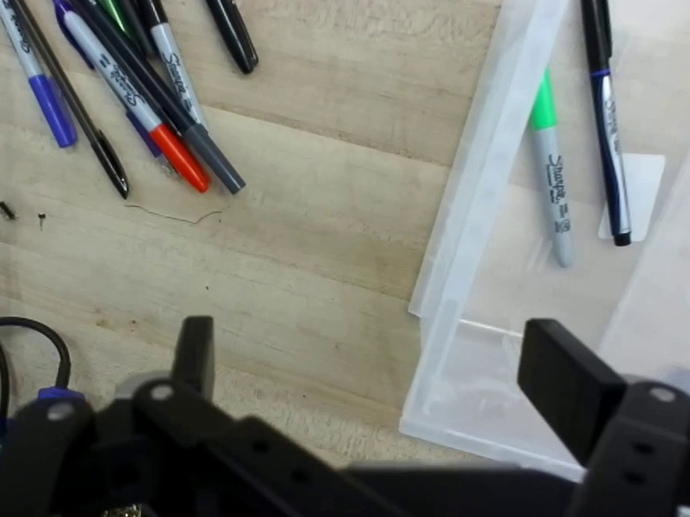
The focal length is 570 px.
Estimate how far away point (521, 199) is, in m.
0.346
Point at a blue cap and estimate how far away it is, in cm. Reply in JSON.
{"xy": [44, 90], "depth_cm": 38.0}
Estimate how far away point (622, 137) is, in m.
0.324
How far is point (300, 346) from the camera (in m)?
0.417
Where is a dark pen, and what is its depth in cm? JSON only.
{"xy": [104, 151], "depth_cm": 38.9}
